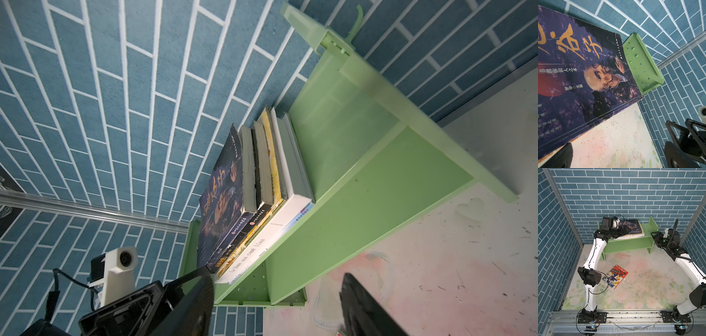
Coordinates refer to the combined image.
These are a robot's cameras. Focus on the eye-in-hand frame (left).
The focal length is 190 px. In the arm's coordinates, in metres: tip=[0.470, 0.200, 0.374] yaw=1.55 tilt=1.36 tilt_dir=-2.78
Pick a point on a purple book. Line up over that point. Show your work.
Purple book: at (224, 198)
Spot straight below the gripper: (525, 317)
Error right in the picture ≈ -0.157 m
Error up in the picture ≈ 0.132 m
Picture right, in the arm's axes = (cos(yaw), sin(yaw)) = (cos(1.55), sin(1.55)) = (0.021, 1.000)
Picture up, in the arm's axes = (-sin(yaw), cos(yaw)) = (-1.000, 0.021)
Move = error right × picture right + error up × picture up = -0.157 × (0.021, 1.000) + 0.132 × (-1.000, 0.021) = (-0.135, -0.154) m
Target = tip + move = (0.470, 0.200) + (-0.135, -0.154) = (0.335, 0.046) m
Length of the move = √((-0.135)² + (-0.154)²) = 0.205 m
Already lined up (within 0.02 m)? 0.205 ≥ 0.02, so no
